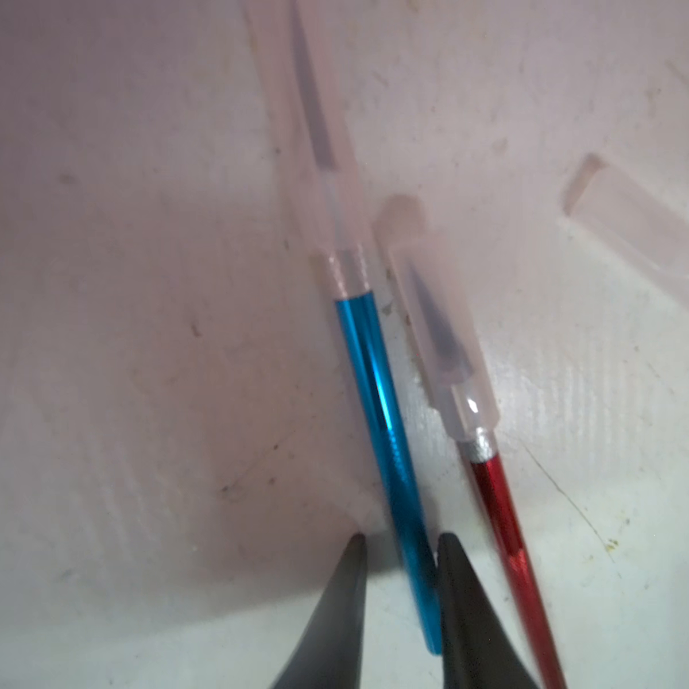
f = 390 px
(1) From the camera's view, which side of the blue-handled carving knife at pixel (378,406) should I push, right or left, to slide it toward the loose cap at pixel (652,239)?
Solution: Left.
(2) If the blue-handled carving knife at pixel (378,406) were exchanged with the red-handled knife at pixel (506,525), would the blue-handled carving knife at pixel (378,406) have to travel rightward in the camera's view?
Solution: Yes.
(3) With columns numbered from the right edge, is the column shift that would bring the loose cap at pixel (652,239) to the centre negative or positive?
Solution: Positive.
